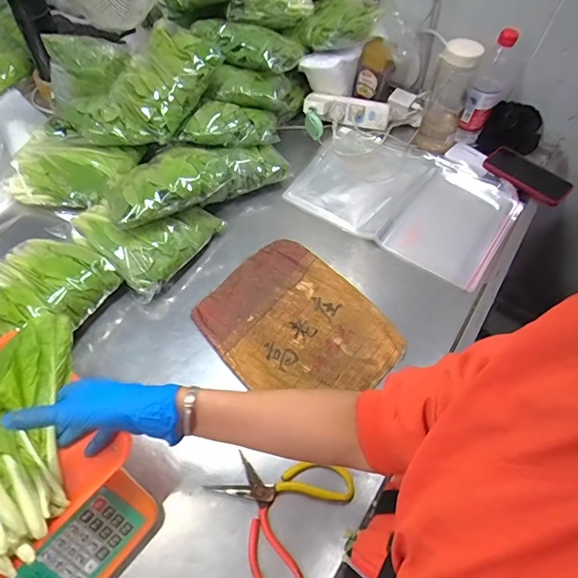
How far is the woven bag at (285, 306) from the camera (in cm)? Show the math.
Endpoints: (253, 253), (375, 386)
True span ≈ 28.4 cm
Span in pixels = sqrt((375 - 253)^2 + (386 - 253)^2) = 180 px
Focal length ≈ 440 px
Depth = focal length * true span / span in pixels = 440 * 28.4 / 180 = 69.4 cm
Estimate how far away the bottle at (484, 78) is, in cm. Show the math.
Endpoints: (517, 28), (460, 141)
True span ≈ 24.7 cm
Span in pixels = sqrt((517 - 460)^2 + (141 - 28)^2) = 127 px
Depth = focal length * true span / span in pixels = 440 * 24.7 / 127 = 85.6 cm
